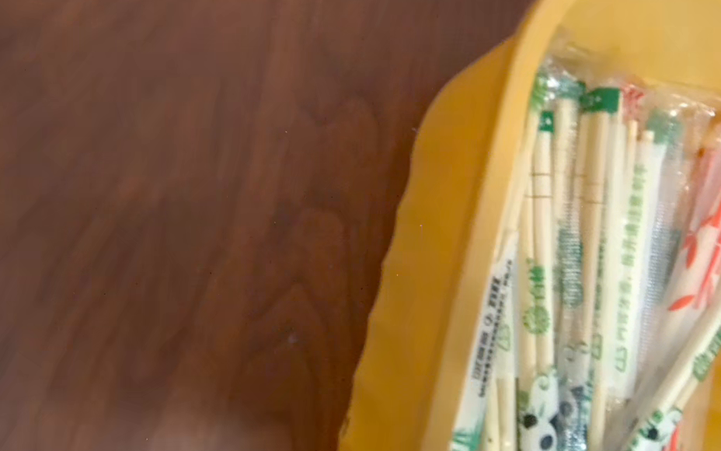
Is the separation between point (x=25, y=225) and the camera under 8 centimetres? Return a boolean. False
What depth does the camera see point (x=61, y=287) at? Maybe 12.6 centimetres.
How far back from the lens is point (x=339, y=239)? I'd say 15.1 centimetres.
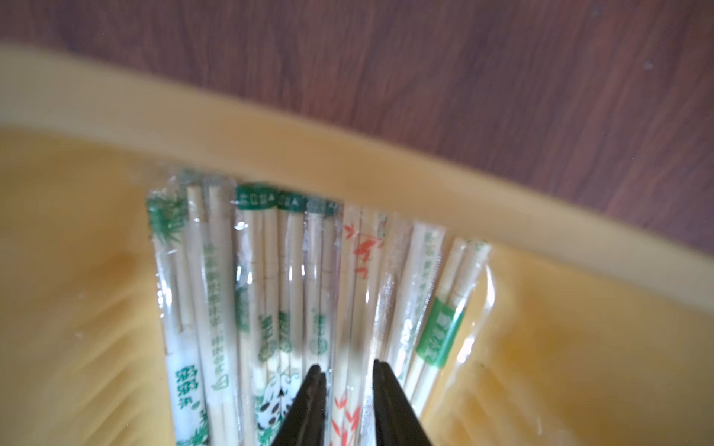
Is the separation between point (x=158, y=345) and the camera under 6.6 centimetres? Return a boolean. False
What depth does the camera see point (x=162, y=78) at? Maybe 7.4 centimetres.
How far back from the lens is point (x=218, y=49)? I'd say 7.2 centimetres.
